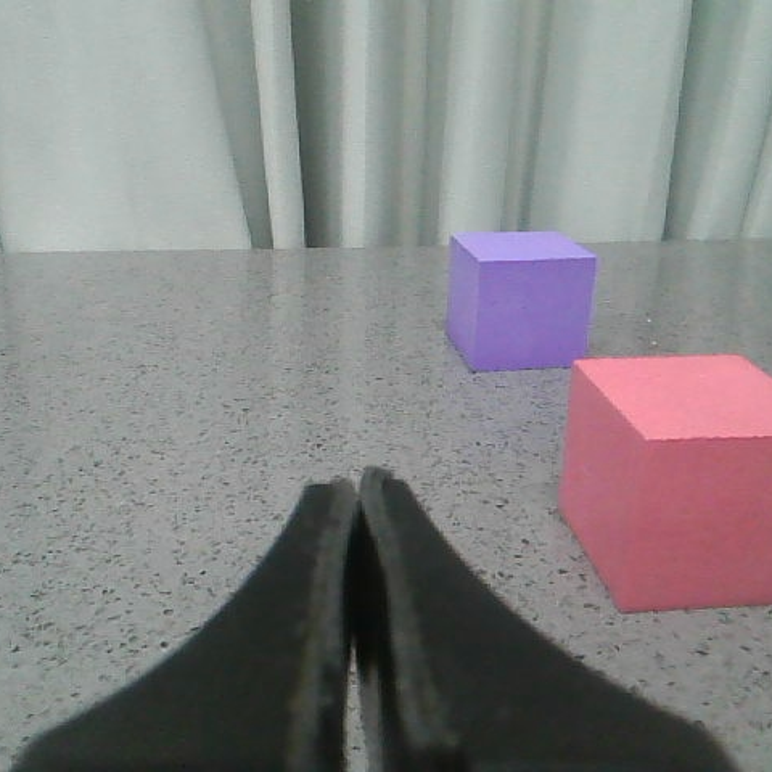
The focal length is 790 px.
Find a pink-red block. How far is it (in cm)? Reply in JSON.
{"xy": [703, 470], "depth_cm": 22.3}
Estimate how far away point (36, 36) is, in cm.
58.6
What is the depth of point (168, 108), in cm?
60.8
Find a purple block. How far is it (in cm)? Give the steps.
Location: (521, 288)
Edge pixels: (449, 300), (591, 300)
Size in the image = 591 - 449 = 142 px
Actual size ≈ 7.6 cm
Distance = focal length × actual size / size in the image = 790 × 7.6 / 142 = 42.3 cm
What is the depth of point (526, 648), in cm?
7.3
